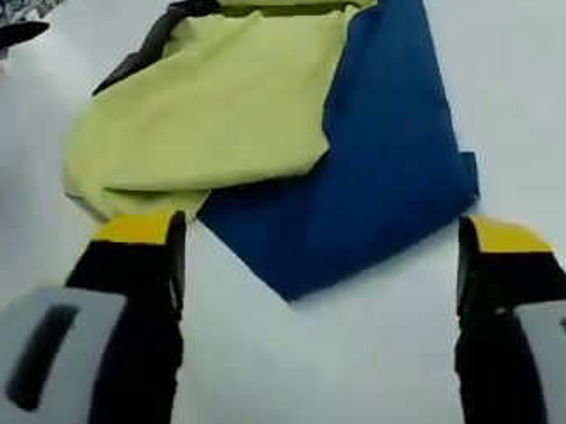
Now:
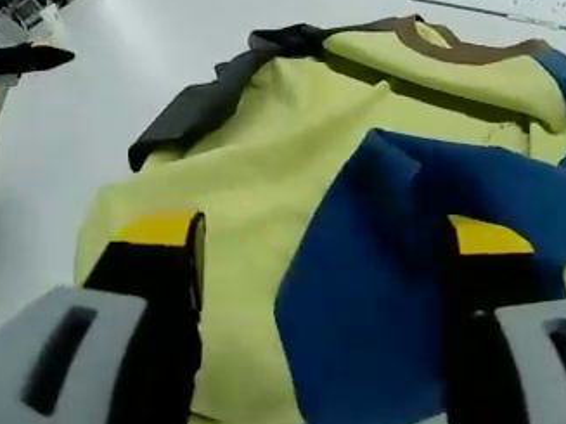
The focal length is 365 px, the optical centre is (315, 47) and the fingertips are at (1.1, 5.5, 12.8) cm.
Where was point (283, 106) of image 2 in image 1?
[193, 43]
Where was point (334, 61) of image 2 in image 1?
[226, 10]
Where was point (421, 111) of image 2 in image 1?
[281, 23]
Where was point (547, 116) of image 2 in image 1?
out of view
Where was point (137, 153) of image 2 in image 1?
[95, 95]
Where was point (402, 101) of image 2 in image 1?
[270, 20]
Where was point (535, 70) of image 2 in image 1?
out of view
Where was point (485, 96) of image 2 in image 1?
out of view
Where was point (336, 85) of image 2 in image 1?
[227, 23]
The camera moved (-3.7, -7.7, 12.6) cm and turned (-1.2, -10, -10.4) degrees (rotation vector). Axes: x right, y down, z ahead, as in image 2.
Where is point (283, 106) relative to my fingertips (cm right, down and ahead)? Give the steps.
Same point in image 1: (193, 43)
Lens distortion: small
With the camera's turn undone = (193, 43) rotated by (1.2, 10, 10.4) degrees = (263, 20)
Shift in y = 20 − 106 = -86 px
Pixels from centre = 20 − 47 = -27 px
Depth = (focal length × move down − pixels from centre × move ahead) / shift = (365 × (-7.7) − (-27) × 12.6) / (-86) = (-2810.5 − (-340.2)) / (-86) = -2470.3 / (-86) = 28.7 cm
Right of the camera = (x − centre x) × depth / focal length = (283 − 315) × 28.7 / 365 = -2.5 cm
Down from the camera = (y − centre y) × depth / focal length = (106 − 47) × 28.7 / 365 = 4.6 cm
Offset = (right, down, depth) − fingertips = (-2.5, 4.6, 28.7) − (1.1, 5.5, 12.8) = (-3.6, -0.9, 15.9) cm
Would the fingertips close on that exact spot? no
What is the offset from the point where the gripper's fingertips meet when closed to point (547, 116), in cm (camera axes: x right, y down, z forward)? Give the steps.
Same point in image 1: out of view, so can't triangulate
Depth ≈ 18.1 cm
Right of the camera ≈ 13.7 cm
Down from the camera ≈ 4.1 cm
Offset = (right, down, depth) − fingertips = (13.7, 4.1, 18.1) − (1.1, 5.5, 12.8) = (12.6, -1.4, 5.3) cm
Would the fingertips close on that exact spot? no
